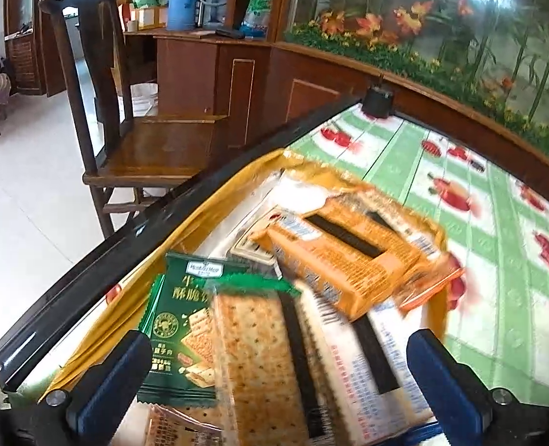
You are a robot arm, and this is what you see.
is there a dark green cracker pack here
Answer yes or no.
Answer:
yes
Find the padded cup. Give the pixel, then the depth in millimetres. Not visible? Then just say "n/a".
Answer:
n/a
Can you see a dark wooden chair? Answer yes or no.
Answer:
yes
